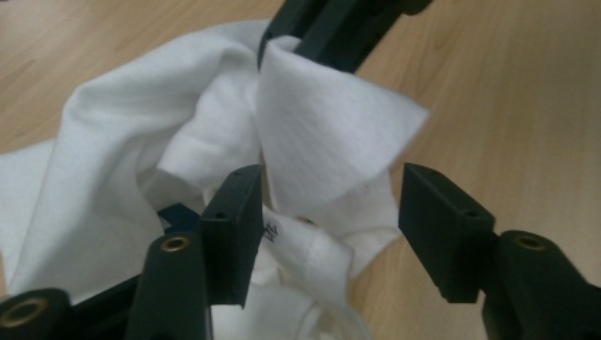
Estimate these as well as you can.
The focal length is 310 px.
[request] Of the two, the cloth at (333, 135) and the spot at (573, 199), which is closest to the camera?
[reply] The cloth at (333, 135), it seems.
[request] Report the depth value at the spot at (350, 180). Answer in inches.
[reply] Close to 3.2 in.
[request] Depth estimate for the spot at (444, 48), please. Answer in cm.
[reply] Around 22.7 cm.
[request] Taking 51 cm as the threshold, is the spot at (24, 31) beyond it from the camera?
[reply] nope
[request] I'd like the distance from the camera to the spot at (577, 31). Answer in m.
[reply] About 0.232 m.
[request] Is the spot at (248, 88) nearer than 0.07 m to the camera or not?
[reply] nope
